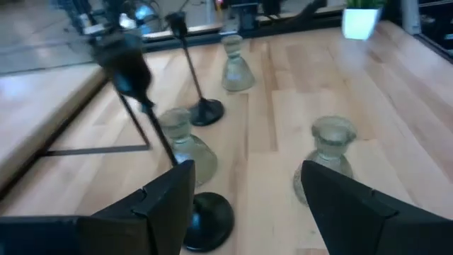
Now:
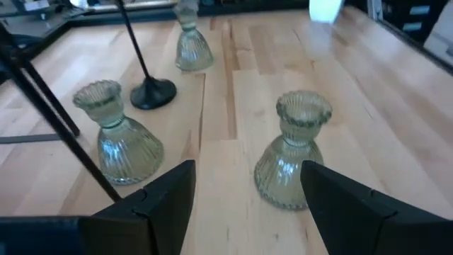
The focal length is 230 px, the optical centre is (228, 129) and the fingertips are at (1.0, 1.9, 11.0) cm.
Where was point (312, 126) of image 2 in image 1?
[340, 145]
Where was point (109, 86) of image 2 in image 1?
[181, 112]
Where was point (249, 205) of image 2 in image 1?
[289, 207]
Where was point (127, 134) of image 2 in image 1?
[192, 148]
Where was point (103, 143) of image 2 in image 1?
[175, 154]
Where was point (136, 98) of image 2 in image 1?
[192, 116]
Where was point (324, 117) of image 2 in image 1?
[349, 138]
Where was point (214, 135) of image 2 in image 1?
[258, 148]
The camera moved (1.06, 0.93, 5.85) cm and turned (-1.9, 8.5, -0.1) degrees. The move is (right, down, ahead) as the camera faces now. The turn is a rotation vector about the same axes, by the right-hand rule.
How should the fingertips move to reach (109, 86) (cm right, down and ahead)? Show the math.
Same point in image 1: (181, 112)
Lens distortion: small
Corrected for the turn = (181, 112) rotated by (1.9, -8.5, 0.1) degrees = (144, 103)
Parallax in x = 144 - 109 = 35 px
Pixels from centre = 144 - 228 = -84 px
Depth = (focal length * move right - pixels from centre * move ahead) / parallax = (230 * 1.06 - (-84) * 5.85) / 35 = (243.8 - (-491.4)) / 35 = 735.2 / 35 = 21.0 cm
Right of the camera: about -11.0 cm
Down from the camera: about -4.0 cm
From the fingertips = (right, down, depth) - fingertips = (-11.0, -4.0, 21.0) - (1.0, 1.9, 11.0) = (-12.0, -5.9, 10.0) cm
Would closing now pinch that exact spot? no
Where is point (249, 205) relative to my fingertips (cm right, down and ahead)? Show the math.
Same point in image 1: (289, 207)
Lens distortion: small
Corrected for the turn = (289, 207) rotated by (1.9, -8.5, 0.1) degrees = (253, 197)
Parallax in y = 197 - 205 = -8 px, too small to triangulate
Depth: about 21.0 cm
Right of the camera = (x - centre x) * depth / focal length = (249 - 228) * 21.0 / 230 = 1.9 cm
Down from the camera = (y - centre y) * depth / focal length = (205 - 129) * 21.0 / 230 = 6.9 cm
From the fingertips = (right, down, depth) - fingertips = (1.9, 6.9, 21.0) - (1.0, 1.9, 11.0) = (0.9, 5.0, 10.0) cm
Would closing now pinch that exact spot? no
